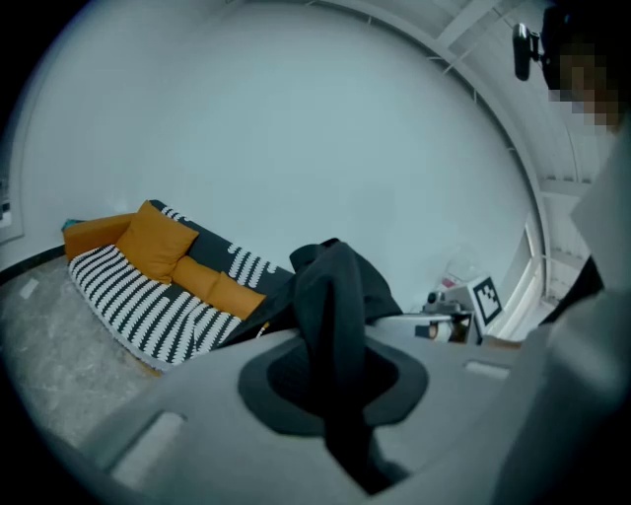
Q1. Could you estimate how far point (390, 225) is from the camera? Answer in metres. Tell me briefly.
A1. Approximately 0.821m.

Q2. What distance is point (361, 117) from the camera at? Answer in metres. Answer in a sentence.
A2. I'd estimate 0.640m.

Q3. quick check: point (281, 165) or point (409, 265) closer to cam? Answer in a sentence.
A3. That's point (281, 165).

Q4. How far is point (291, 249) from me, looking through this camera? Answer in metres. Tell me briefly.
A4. 0.837m, roughly.

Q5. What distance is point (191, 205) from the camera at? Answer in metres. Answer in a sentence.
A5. It's about 0.721m away.

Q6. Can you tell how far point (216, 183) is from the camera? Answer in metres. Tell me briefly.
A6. About 0.702m from the camera.

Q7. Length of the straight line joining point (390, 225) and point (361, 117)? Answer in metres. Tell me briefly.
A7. Roughly 0.638m in a straight line.

